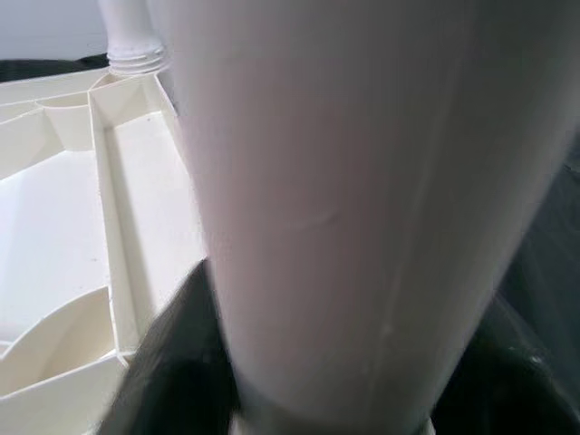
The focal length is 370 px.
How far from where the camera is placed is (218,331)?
0.196 ft

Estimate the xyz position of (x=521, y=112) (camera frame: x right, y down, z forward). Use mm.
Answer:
(29, -12, 46)

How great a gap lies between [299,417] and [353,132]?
4.5 cm

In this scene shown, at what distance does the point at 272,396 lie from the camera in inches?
2.33

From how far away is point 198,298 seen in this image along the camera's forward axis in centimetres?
6.5

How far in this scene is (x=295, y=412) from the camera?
59mm

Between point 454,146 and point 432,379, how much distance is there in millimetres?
37

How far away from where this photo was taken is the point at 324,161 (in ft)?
0.16

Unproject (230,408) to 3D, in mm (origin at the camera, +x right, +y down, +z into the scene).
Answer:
(-10, 34, 64)

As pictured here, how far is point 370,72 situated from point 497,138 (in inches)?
0.73

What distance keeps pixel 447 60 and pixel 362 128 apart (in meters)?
0.01

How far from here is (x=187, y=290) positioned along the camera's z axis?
2.66 inches

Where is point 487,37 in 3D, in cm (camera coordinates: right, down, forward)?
(2.2, -2.0, 4.1)

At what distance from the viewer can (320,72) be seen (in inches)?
1.73

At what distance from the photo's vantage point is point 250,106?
4.9 cm

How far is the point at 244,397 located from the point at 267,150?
42 millimetres

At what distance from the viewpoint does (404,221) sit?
0.05 m
